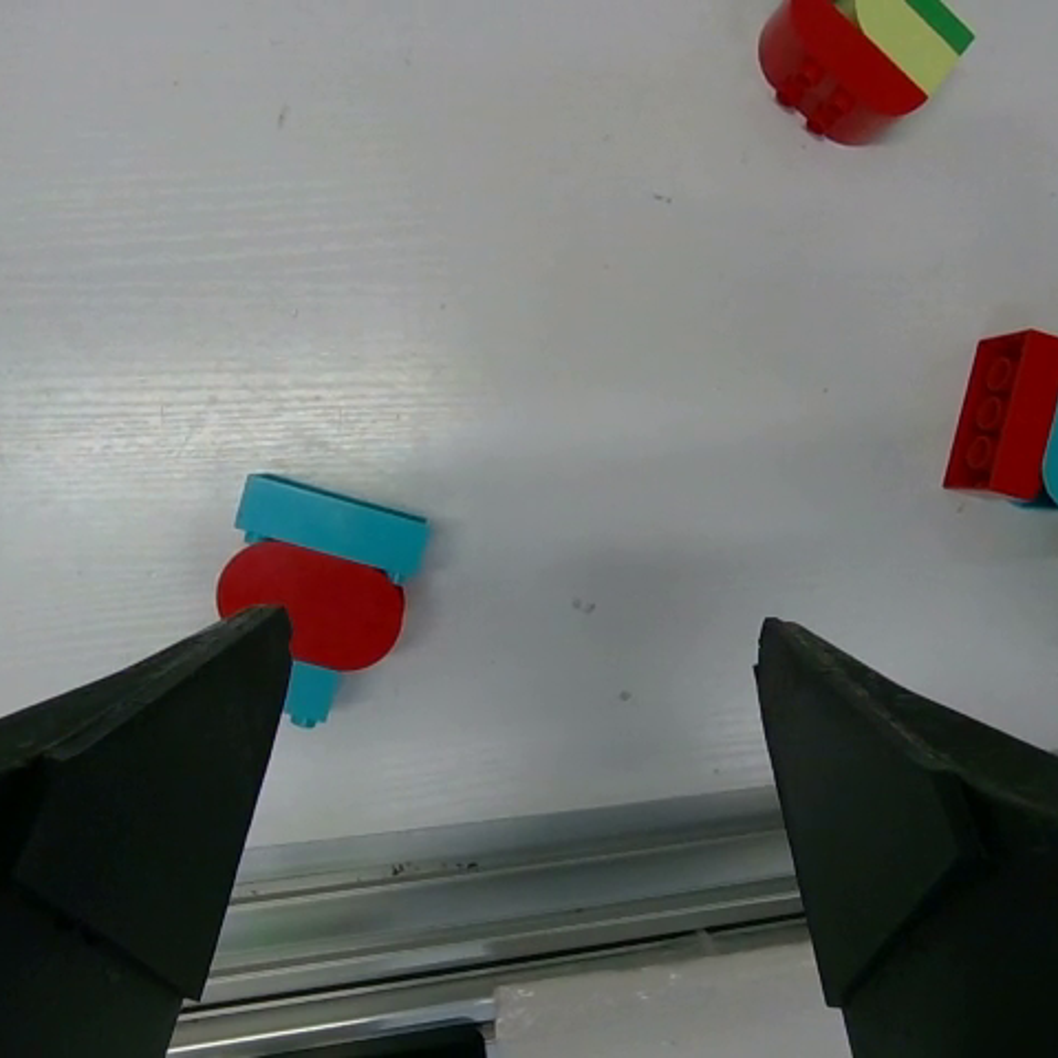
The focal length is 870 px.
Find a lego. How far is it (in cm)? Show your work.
Position in the image: (1017, 375)
Endpoints: (992, 493), (1026, 331)
Size in pixels = sqrt((1026 - 992)^2 + (493 - 331)^2) = 166 px
Physical size: about 6.3 cm
Depth = focal length * physical size / size in pixels = 870 * 6.3 / 166 = 33.0 cm
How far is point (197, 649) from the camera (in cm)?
12.1
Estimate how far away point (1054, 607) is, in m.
0.371
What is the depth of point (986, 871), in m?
0.071
